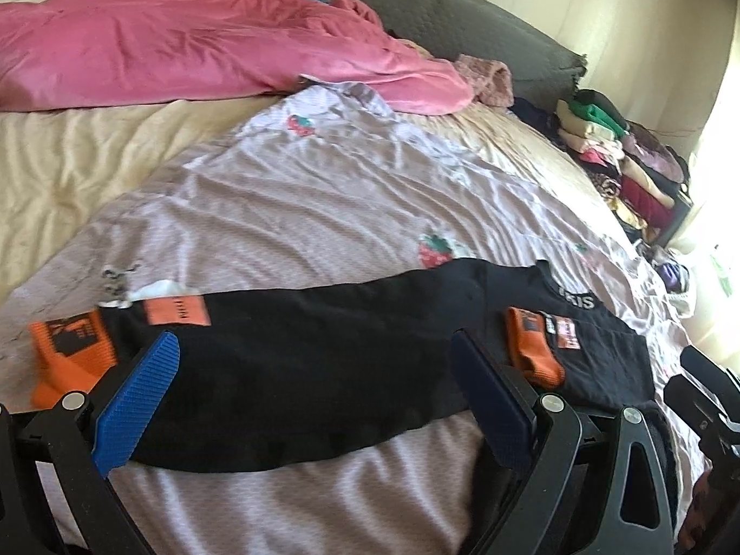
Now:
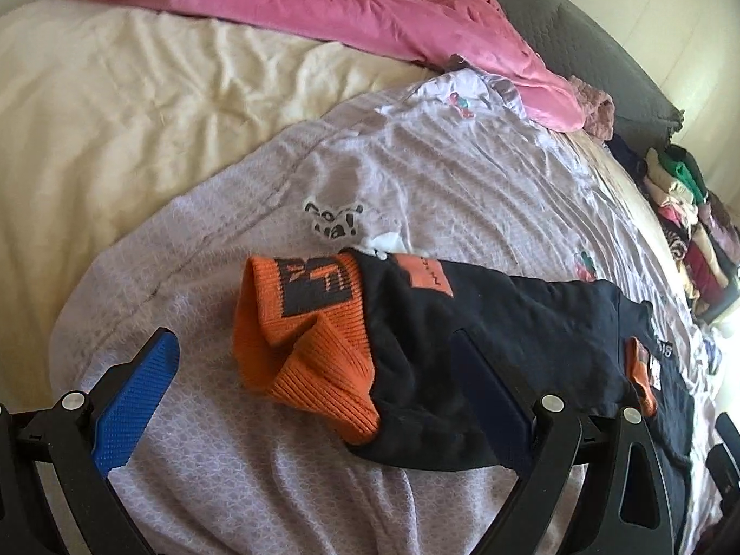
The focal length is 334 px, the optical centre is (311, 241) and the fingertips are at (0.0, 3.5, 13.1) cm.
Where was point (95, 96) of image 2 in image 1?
out of view
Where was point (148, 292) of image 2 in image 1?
[0, 354]
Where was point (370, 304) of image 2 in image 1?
[116, 343]
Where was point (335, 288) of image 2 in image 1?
[86, 335]
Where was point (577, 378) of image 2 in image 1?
[393, 377]
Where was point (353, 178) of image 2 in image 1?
[138, 241]
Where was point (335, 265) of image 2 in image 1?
[85, 319]
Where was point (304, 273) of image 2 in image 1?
[62, 328]
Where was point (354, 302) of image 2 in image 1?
[102, 343]
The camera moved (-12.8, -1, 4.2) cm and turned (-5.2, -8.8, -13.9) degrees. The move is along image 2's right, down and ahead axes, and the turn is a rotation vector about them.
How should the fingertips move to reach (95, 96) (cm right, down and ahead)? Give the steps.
In image 1: out of view, so can't triangulate
Depth ≈ 22.5 cm
Right of the camera ≈ -18.7 cm
Down from the camera ≈ -12.6 cm
Offset = (right, down, depth) - fingertips = (-18.7, -12.6, 22.5) - (0.0, 3.5, 13.1) = (-18.7, -16.1, 9.4) cm
If I closed now, would that point be between the fingertips? no
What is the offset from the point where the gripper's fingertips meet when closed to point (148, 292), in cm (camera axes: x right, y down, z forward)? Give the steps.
In image 1: (0, 354)
Lens distortion: too large to triangulate
Depth ≈ 13.7 cm
Right of the camera ≈ -7.4 cm
Down from the camera ≈ 2.3 cm
Offset = (right, down, depth) - fingertips = (-7.4, 2.3, 13.7) - (0.0, 3.5, 13.1) = (-7.4, -1.2, 0.6) cm
If I closed now, would that point be between the fingertips? no
